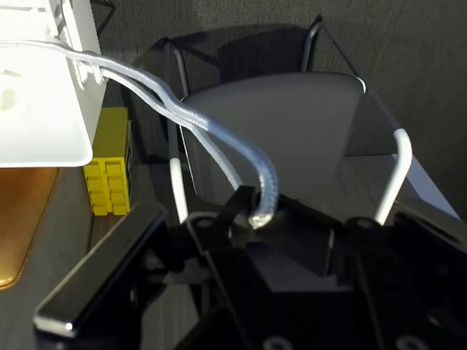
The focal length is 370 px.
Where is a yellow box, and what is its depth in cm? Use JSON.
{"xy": [107, 158], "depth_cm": 127.6}
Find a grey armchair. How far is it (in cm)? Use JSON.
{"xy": [273, 123], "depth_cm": 99.6}
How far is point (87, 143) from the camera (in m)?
0.44
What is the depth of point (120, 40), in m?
1.28
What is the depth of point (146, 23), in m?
1.25
